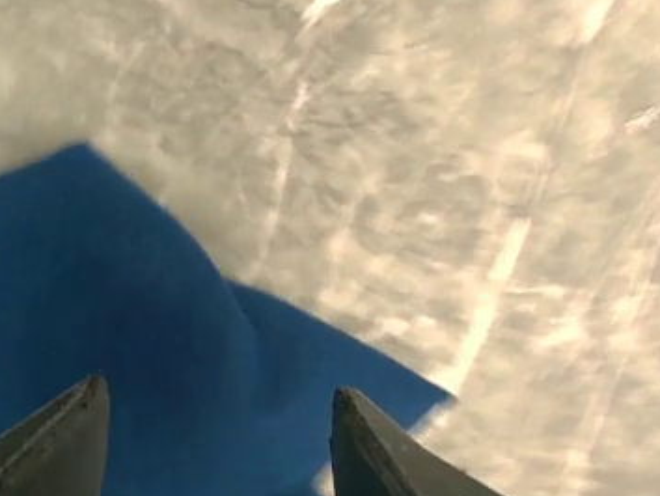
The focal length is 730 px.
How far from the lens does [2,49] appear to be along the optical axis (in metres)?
0.213

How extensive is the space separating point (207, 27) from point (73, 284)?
9.7 centimetres

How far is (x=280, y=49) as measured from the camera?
0.866 ft

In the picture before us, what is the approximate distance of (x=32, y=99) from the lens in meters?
0.220

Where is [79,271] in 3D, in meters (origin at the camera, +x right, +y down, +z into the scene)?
(-0.080, 0.007, 0.227)

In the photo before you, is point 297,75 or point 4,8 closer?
point 4,8

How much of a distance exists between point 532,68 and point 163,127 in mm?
170

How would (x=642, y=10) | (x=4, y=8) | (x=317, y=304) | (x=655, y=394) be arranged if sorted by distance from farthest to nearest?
1. (x=655, y=394)
2. (x=642, y=10)
3. (x=317, y=304)
4. (x=4, y=8)

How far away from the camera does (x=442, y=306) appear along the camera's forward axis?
1.076ft

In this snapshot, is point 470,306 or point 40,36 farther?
point 470,306

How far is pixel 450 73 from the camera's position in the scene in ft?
1.010

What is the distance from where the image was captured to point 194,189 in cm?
25.4

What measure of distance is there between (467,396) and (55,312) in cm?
20.0

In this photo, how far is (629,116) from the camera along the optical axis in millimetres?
372

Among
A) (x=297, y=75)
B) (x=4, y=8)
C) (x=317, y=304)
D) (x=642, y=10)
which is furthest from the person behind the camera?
(x=642, y=10)

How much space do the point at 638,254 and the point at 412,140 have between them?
16.3cm

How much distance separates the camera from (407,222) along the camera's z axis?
0.309 meters

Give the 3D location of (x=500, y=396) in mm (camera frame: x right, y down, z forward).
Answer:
(82, 72, 359)

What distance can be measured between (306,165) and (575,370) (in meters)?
0.196

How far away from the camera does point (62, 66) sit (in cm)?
22.3

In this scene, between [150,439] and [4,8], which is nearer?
[4,8]

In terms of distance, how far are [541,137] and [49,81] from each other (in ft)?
0.709

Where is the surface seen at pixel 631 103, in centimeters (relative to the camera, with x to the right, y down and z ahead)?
(14.2, -6.8, 37.1)
